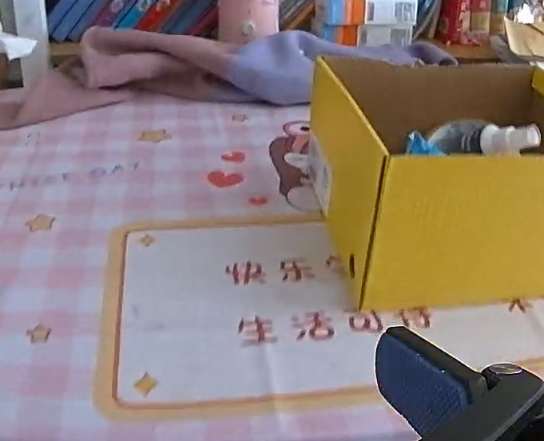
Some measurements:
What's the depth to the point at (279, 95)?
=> It's roughly 73.1 cm from the lens.
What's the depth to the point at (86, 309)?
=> It's roughly 39.4 cm from the lens.
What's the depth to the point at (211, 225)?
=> It's roughly 49.6 cm from the lens.
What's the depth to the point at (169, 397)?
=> It's roughly 33.4 cm from the lens.
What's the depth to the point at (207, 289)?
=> It's roughly 42.4 cm from the lens.
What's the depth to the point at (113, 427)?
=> It's roughly 31.1 cm from the lens.
